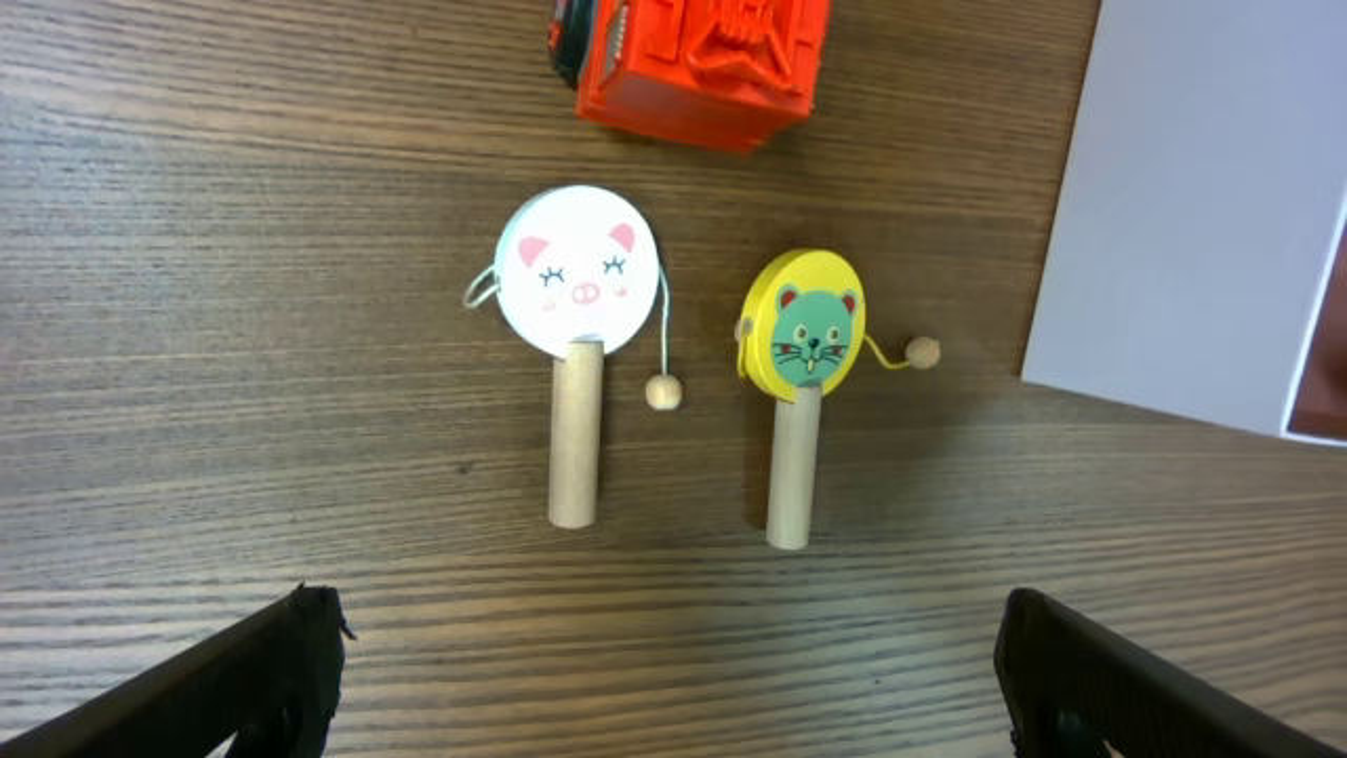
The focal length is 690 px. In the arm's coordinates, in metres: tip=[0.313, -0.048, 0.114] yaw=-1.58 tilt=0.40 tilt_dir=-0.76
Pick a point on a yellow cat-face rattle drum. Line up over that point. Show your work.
Yellow cat-face rattle drum: at (802, 318)
Spot straight below the gripper: (563, 428)
Gap right in the picture ~ 0.076 m
Gap up in the picture ~ 0.033 m
Picture right, in the arm's axes = (cos(yaw), sin(yaw)) = (cos(-1.58), sin(-1.58)) = (-0.009, -1.000)
Picture up, in the arm's axes = (-sin(yaw), cos(yaw)) = (1.000, -0.009)
Move = gap right * picture right + gap up * picture up = 0.076 * (-0.009, -1.000) + 0.033 * (1.000, -0.009) = (0.032, -0.076) m
Target = tip + move = (0.313, -0.048) + (0.032, -0.076) = (0.345, -0.124) m
Distance to move = sqrt(0.032**2 + (-0.076)**2) = 0.082 m
Lined up already (within 0.02 m)? 0.082 >= 0.02, so no
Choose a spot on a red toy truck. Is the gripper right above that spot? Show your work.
Red toy truck: at (689, 72)
Spot straight below the gripper: (563, 428)
Gap right in the picture ~ 0.022 m
Gap up in the picture ~ 0.091 m
Picture right, in the arm's axes = (cos(yaw), sin(yaw)) = (cos(-1.58), sin(-1.58)) = (-0.009, -1.000)
Picture up, in the arm's axes = (-sin(yaw), cos(yaw)) = (1.000, -0.009)
Move = gap right * picture right + gap up * picture up = 0.022 * (-0.009, -1.000) + 0.091 * (1.000, -0.009) = (0.091, -0.023) m
Target = tip + move = (0.313, -0.048) + (0.091, -0.023) = (0.404, -0.071) m
Distance to move = sqrt(0.091**2 + (-0.023)**2) = 0.094 m
Lined up (within 0.02 m)? 0.094 >= 0.02, so no
